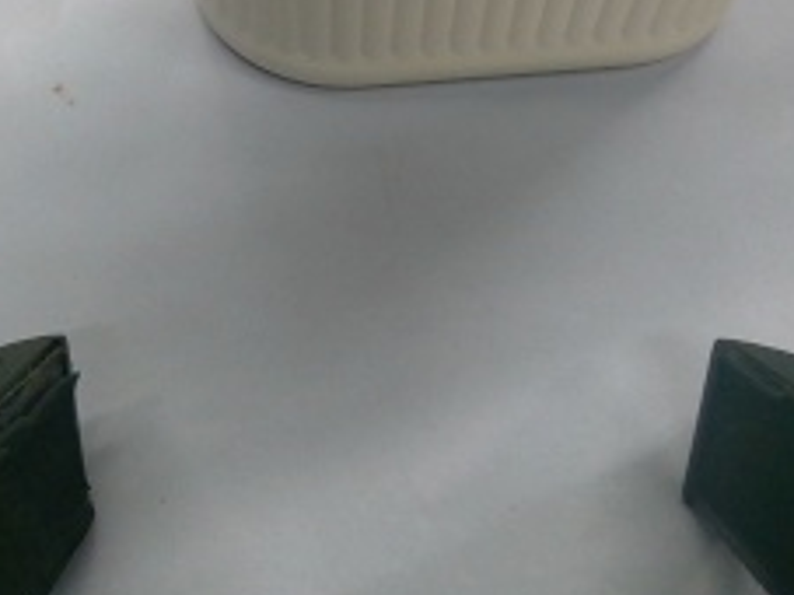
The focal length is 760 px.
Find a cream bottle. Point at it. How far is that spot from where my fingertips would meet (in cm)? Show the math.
Where the fingertips would meet: pixel (407, 406), depth ≈ 11.2 cm
Cream bottle: pixel (473, 15), depth ≈ 12.0 cm
Forward = object depth - fingertip depth = 12.0 - 11.2 = 0.8 cm
Right of the fingertips ≈ 1.1 cm
Down from the fingertips ≈ -6.2 cm
Distance = √(forward² + right² + down²) = √(0.8² + 1.1² + (-6.2)²) = 6.3 cm
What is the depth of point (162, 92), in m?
0.13
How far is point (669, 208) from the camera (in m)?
0.12
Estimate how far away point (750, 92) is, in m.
0.13
